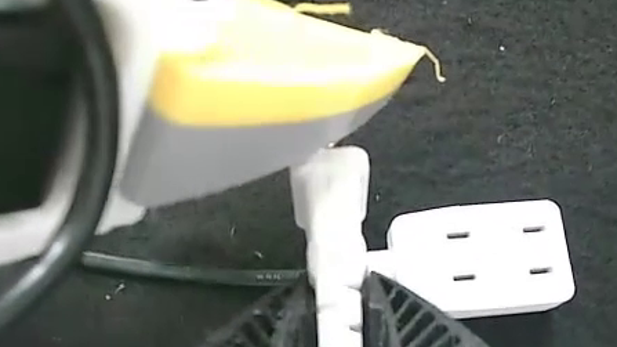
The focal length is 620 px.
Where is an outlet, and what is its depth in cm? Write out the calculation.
Position in the image: (483, 260)
Edge pixels: (383, 269), (567, 252)
Size in the image = √((567 - 383)² + (269 - 252)²) = 185 px
True size ≈ 5.1 cm
Depth = focal length · true size / size in the image = 620 · 5.1 / 185 = 17.1 cm
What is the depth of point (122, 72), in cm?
7.3
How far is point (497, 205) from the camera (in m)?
0.178
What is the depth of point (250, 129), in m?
0.088
